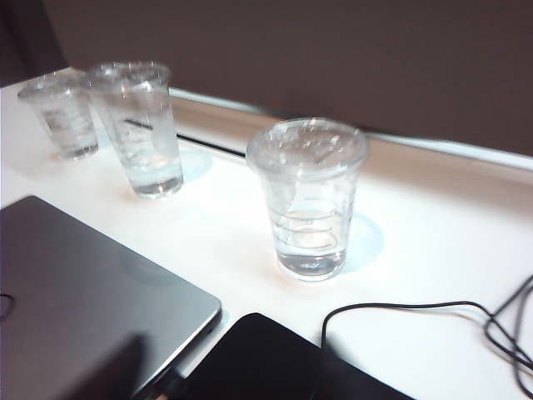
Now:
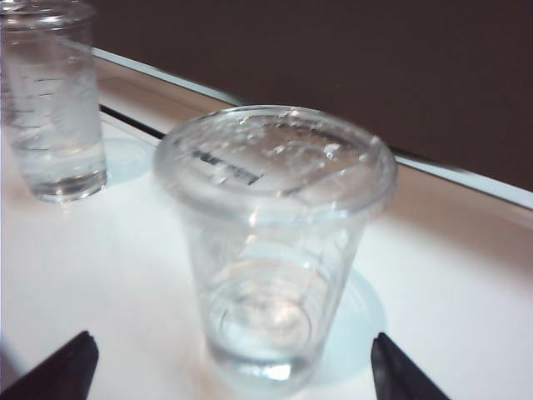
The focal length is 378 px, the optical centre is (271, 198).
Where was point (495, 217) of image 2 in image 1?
[459, 169]
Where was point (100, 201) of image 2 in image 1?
[183, 194]
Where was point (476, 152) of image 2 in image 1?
[440, 124]
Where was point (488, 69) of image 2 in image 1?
[437, 67]
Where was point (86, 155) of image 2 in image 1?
[171, 164]
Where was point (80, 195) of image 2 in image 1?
[168, 192]
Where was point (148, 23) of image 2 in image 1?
[180, 59]
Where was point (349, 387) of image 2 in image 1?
[363, 271]
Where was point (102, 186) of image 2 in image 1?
[182, 184]
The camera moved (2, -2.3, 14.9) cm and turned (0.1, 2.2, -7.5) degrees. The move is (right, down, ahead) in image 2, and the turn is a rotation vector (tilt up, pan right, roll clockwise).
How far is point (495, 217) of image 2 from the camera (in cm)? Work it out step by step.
Match in image 1: (459, 169)
Lens distortion: small
Without the rotation = (459, 169) rotated by (-0.1, -2.2, 7.5) degrees = (443, 194)
Shift in x = 443 - 495 = -52 px
Pixels from centre = 443 - 271 = 172 px
Depth = (focal length * move right - pixels from centre * move ahead) / shift = (378 * 2 - 172 * 14.9) / (-52) = (756 - 2562.8) / (-52) = -1806.8 / (-52) = 34.7 cm
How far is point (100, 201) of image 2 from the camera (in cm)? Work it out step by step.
Match in image 1: (183, 194)
Lens distortion: small
Without the rotation = (183, 194) rotated by (-0.1, -2.2, 7.5) degrees = (169, 182)
Shift in x = 169 - 100 = 69 px
Pixels from centre = 169 - 271 = -102 px
Depth = (focal length * move right - pixels from centre * move ahead) / shift = (378 * 2 - (-102) * 14.9) / 69 = (756 - (-1519.8)) / 69 = 2275.8 / 69 = 33.0 cm
